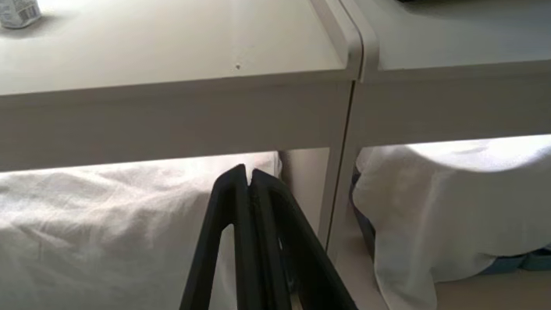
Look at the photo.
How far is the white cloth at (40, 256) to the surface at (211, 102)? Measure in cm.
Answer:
Looks like 45.5 centimetres.
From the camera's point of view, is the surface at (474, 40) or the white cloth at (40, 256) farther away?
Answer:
Farther: the white cloth at (40, 256)
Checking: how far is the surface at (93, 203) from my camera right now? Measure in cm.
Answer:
Close to 79.7 centimetres.
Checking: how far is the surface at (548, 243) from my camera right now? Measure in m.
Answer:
Its depth is about 0.912 metres.
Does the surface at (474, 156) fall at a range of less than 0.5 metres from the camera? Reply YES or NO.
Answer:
NO.
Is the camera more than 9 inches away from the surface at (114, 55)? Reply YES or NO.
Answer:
YES.
